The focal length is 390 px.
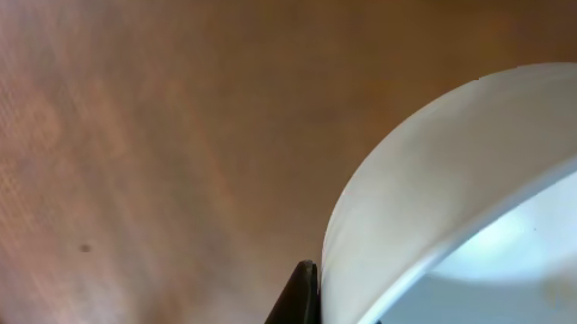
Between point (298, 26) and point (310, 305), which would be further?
point (298, 26)

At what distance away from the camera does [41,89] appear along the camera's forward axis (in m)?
0.19

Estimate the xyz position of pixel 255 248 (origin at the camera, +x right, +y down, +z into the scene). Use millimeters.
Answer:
(-18, 49, 229)

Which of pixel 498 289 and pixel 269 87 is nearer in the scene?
pixel 498 289

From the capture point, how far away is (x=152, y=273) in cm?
22.8

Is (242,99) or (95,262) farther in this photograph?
(95,262)

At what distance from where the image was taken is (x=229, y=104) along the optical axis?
0.656 ft

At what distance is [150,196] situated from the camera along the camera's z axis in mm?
212

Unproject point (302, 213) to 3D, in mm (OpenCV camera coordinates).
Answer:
(8, 29, 224)

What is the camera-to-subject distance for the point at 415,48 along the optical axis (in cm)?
19.8

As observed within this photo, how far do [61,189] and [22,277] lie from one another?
0.184 ft

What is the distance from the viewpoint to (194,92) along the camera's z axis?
0.644 ft

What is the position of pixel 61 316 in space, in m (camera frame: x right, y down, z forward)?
(-0.125, 0.085, 0.232)

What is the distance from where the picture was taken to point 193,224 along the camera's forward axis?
220mm

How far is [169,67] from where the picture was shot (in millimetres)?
191

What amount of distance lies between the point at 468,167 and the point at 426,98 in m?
0.15

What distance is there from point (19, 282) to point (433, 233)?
0.778ft

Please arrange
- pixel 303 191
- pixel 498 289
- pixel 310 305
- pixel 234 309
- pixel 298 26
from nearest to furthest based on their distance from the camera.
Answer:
pixel 310 305 < pixel 498 289 < pixel 298 26 < pixel 303 191 < pixel 234 309

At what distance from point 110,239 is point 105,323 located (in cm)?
5.4

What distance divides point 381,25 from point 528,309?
14.2cm

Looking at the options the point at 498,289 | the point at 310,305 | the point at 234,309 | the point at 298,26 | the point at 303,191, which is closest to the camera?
the point at 310,305

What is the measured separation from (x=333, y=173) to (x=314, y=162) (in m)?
0.01

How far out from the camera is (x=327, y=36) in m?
0.19
